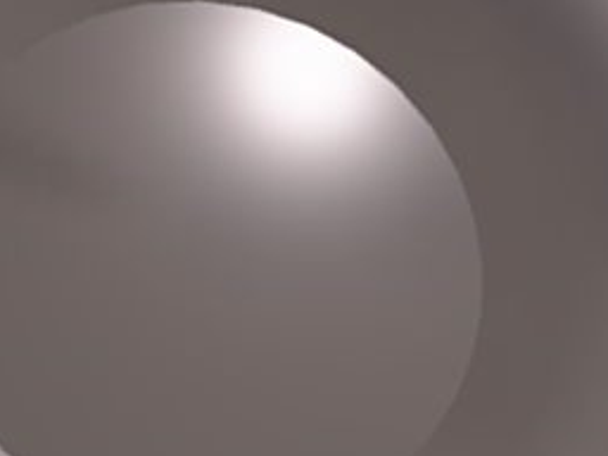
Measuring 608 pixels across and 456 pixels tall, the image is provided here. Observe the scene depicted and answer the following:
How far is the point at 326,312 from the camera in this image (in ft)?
0.548

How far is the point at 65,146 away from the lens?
0.161m

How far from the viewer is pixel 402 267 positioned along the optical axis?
0.164 meters

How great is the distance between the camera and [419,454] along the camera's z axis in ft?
0.570

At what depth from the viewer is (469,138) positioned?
156mm

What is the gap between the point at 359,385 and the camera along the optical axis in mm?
171

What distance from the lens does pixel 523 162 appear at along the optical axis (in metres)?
0.154

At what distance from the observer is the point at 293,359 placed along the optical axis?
0.170 metres
